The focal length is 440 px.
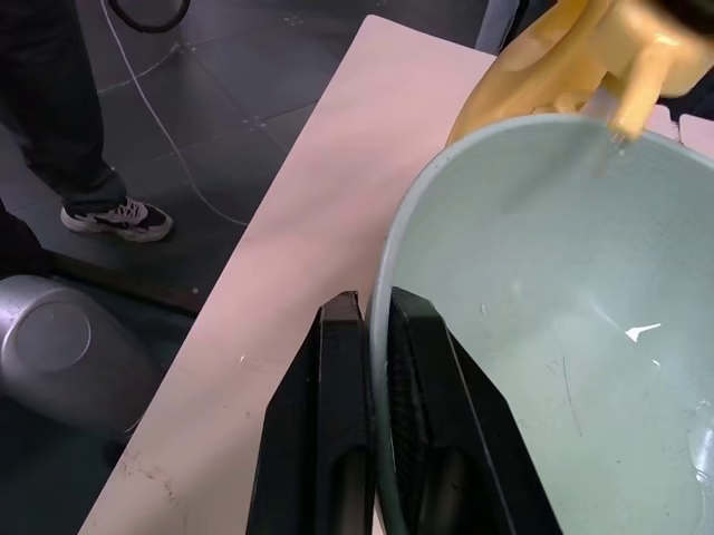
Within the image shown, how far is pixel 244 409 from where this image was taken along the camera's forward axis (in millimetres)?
217

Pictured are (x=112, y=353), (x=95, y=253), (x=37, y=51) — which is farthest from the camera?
(x=95, y=253)

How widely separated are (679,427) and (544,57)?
0.13 metres

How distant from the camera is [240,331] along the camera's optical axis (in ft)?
0.79

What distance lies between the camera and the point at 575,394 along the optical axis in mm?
137

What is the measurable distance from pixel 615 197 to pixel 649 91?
0.03m

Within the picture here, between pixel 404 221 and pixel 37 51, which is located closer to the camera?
pixel 404 221

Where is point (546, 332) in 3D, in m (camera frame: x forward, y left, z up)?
(0.142, -0.063, -0.021)

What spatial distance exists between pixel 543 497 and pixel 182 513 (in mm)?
181

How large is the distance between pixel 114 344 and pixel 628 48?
1.325 feet

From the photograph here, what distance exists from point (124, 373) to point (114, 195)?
0.75 m

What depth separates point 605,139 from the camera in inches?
4.88

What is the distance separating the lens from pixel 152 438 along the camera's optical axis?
20.3cm

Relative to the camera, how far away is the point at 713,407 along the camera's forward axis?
140 millimetres

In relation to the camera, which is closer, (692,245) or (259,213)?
(692,245)

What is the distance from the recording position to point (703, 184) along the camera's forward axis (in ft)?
0.41

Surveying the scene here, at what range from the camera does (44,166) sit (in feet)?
2.90

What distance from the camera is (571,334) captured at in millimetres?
144

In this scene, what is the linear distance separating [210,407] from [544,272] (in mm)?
165

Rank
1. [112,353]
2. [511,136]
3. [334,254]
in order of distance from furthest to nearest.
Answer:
[112,353] → [334,254] → [511,136]

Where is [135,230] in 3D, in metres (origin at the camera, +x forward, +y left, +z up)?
(1.092, 0.538, 0.093)

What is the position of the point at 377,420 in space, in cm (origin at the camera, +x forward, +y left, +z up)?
(7.2, -0.4, -2.5)

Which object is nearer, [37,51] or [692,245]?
[692,245]
